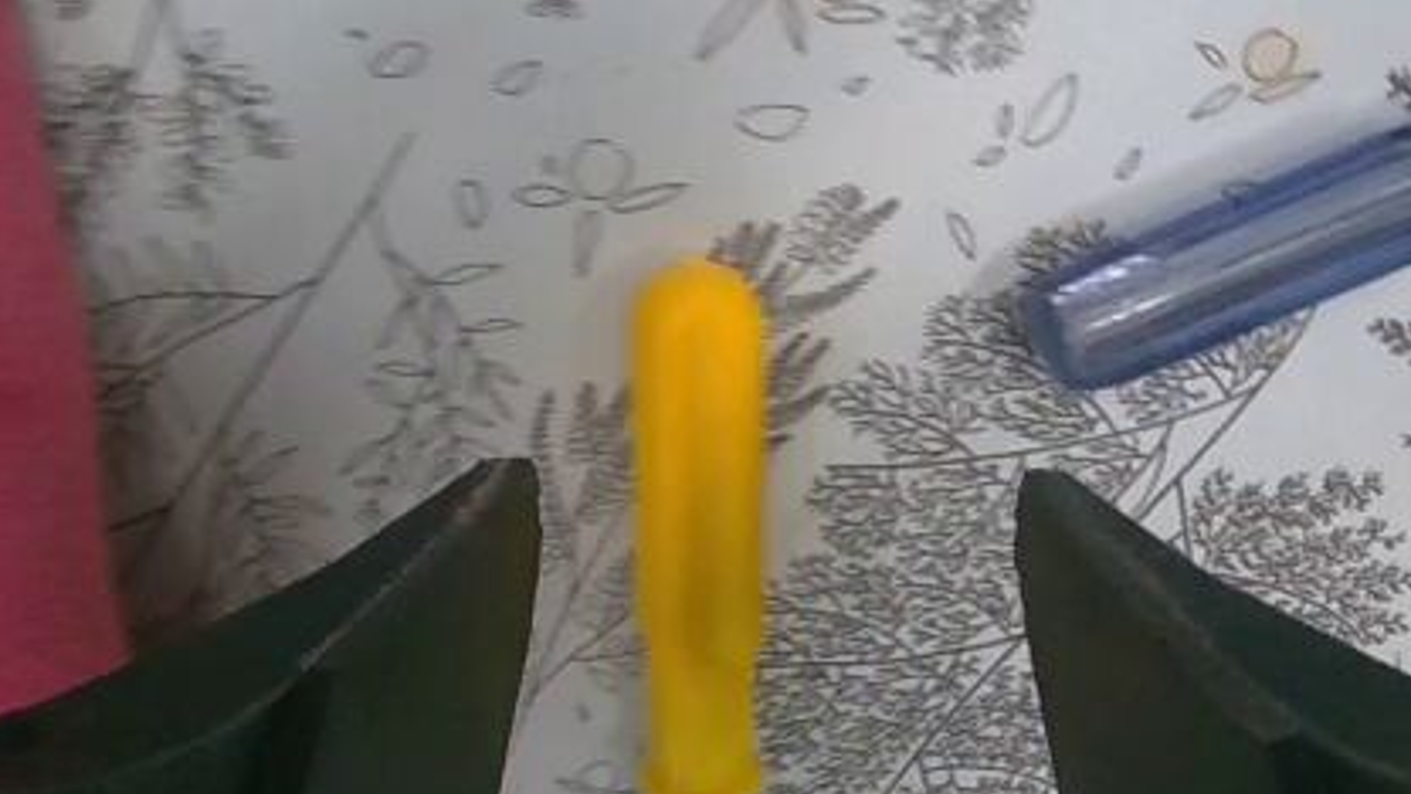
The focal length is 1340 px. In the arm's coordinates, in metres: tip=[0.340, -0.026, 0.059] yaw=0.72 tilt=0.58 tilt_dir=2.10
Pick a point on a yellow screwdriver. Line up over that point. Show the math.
Yellow screwdriver: at (697, 320)
Going straight down, the gripper lands at: (751, 410)
Offset right in the image: about -0.007 m
Offset up in the image: about 0.012 m
Image right, in the arm's axes = (cos(yaw), sin(yaw)) = (cos(0.72), sin(0.72)) = (0.752, 0.659)
Image up, in the arm's axes = (-sin(yaw), cos(yaw)) = (-0.659, 0.752)
Move = offset right * image right + offset up * image up = -0.007 * (0.752, 0.659) + 0.012 * (-0.659, 0.752) = (-0.013, 0.004) m
Goal = tip + move = (0.340, -0.026) + (-0.013, 0.004) = (0.327, -0.022) m
Distance to move = sqrt((-0.013)^2 + 0.004^2) = 0.014 m
Lined up already (within 0.02 m)? 0.014 < 0.02, so yes
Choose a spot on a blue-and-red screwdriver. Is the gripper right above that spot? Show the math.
Blue-and-red screwdriver: at (1239, 262)
Going straight down, the gripper lands at: (751, 410)
Offset right in the image: about 0.064 m
Offset up in the image: about 0.018 m
Image right, in the arm's axes = (cos(yaw), sin(yaw)) = (cos(0.72), sin(0.72)) = (0.752, 0.659)
Image up, in the arm's axes = (-sin(yaw), cos(yaw)) = (-0.659, 0.752)
Move = offset right * image right + offset up * image up = 0.064 * (0.752, 0.659) + 0.018 * (-0.659, 0.752) = (0.036, 0.056) m
Goal = tip + move = (0.340, -0.026) + (0.036, 0.056) = (0.376, 0.030) m
Distance to move = sqrt(0.036^2 + 0.056^2) = 0.067 m
Lined up (within 0.02 m)? 0.067 >= 0.02, so no
